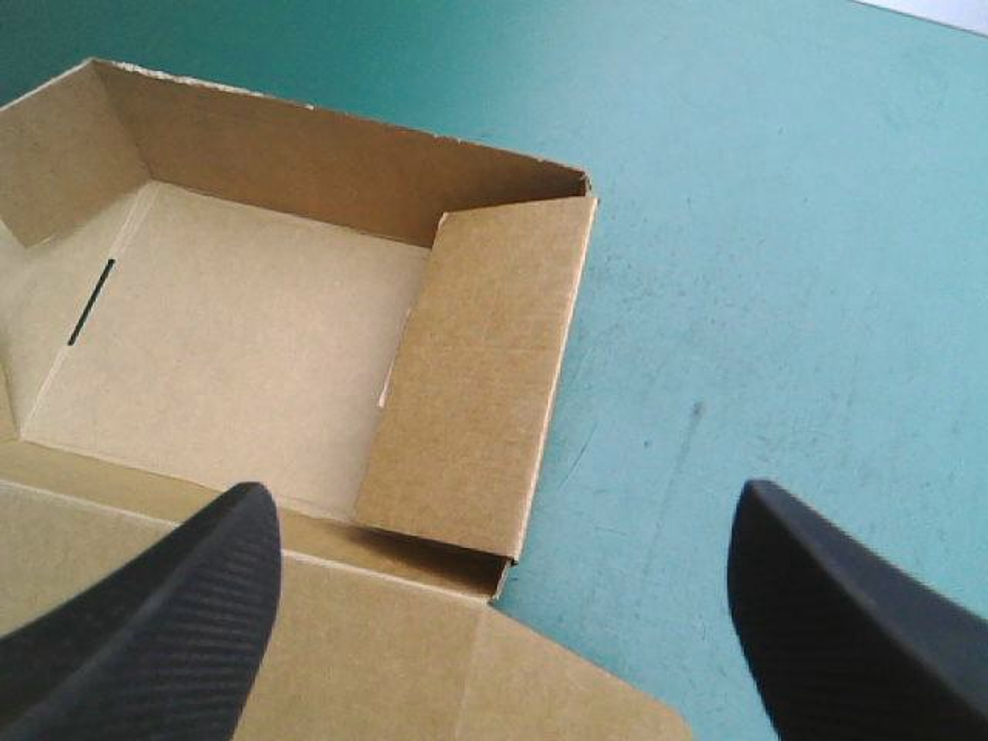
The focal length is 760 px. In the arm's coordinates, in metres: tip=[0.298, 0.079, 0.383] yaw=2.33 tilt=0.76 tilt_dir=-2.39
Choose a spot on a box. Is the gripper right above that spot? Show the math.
Box: pixel (230, 354)
Where the gripper would land: (483, 603)
Gap right in the image ≈ -0.149 m
Gap up in the image ≈ 0.142 m
Image right, in the arm's axes = (cos(yaw), sin(yaw)) = (cos(2.33), sin(2.33)) = (-0.688, 0.725)
Image up, in the arm's axes = (-sin(yaw), cos(yaw)) = (-0.725, -0.688)
Move = gap right * image right + gap up * image up = -0.149 * (-0.688, 0.725) + 0.142 * (-0.725, -0.688) = (0.000, -0.206) m
Target = tip + move = (0.298, 0.079) + (0.000, -0.206) = (0.298, -0.127) m
Length of the move = sqrt(0.000^2 + (-0.206)^2) = 0.206 m
Lined up (within 0.02 m)? 0.206 >= 0.02, so no
